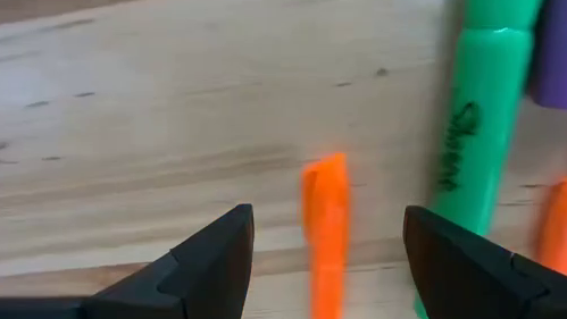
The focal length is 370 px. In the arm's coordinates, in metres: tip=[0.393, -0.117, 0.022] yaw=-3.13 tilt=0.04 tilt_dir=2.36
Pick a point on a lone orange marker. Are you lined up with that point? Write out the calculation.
Lone orange marker: at (325, 242)
Where the gripper would land: (334, 217)
Offset right in the image ~ -0.002 m
Offset up in the image ~ -0.009 m
Image right, in the arm's axes = (cos(yaw), sin(yaw)) = (cos(-3.13), sin(-3.13)) = (-1.000, -0.012)
Image up, in the arm's axes = (-sin(yaw), cos(yaw)) = (0.012, -1.000)
Move = offset right * image right + offset up * image up = -0.002 * (-1.000, -0.012) + (-0.009) * (0.012, -1.000) = (0.002, 0.009) m
Goal = tip + move = (0.393, -0.117) + (0.002, 0.009) = (0.395, -0.108) m
Distance to move = sqrt(0.002**2 + 0.009**2) = 0.009 m
Lined up (within 0.02 m)? 0.009 < 0.02, so yes
